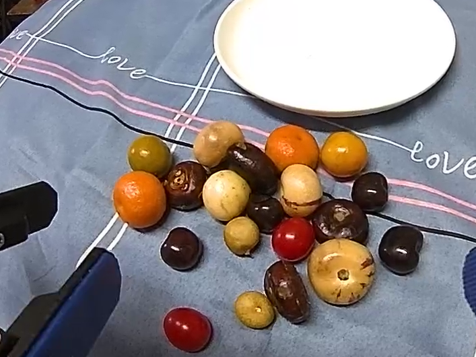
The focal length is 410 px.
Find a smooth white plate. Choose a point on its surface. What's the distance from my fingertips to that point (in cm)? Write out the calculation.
Where the fingertips would meet: at (296, 245), depth ~ 12.9 cm
Smooth white plate: at (336, 42), depth ~ 45.3 cm
Forward = object depth - fingertip depth = 45.3 - 12.9 = 32.4 cm
Right of the fingertips ~ 4.7 cm
Down from the fingertips ~ -13.5 cm
Total distance = sqrt(forward**2 + right**2 + down**2) = sqrt(32.4**2 + 4.7**2 + (-13.5)**2) = 35.4 cm
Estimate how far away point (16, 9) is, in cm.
119.3
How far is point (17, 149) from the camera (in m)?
0.384
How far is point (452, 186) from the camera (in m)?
0.328
